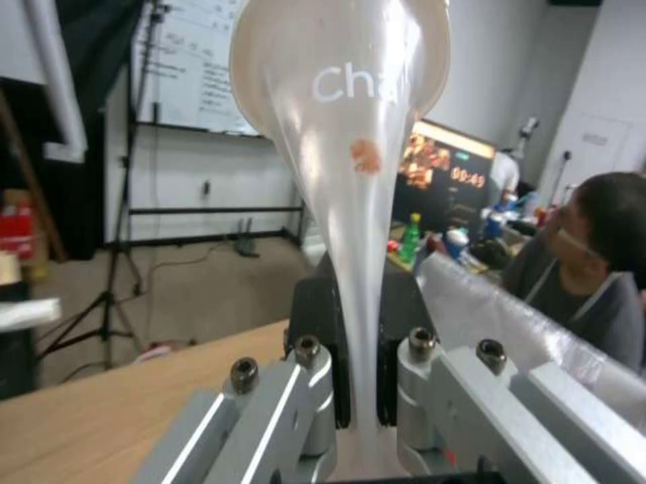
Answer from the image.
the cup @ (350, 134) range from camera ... 0.12 m.
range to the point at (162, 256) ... 2.47 m.
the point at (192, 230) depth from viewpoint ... 2.71 m.
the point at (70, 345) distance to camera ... 1.57 m.
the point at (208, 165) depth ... 2.63 m.
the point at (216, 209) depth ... 2.79 m.
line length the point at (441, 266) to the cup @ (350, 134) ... 0.39 m.
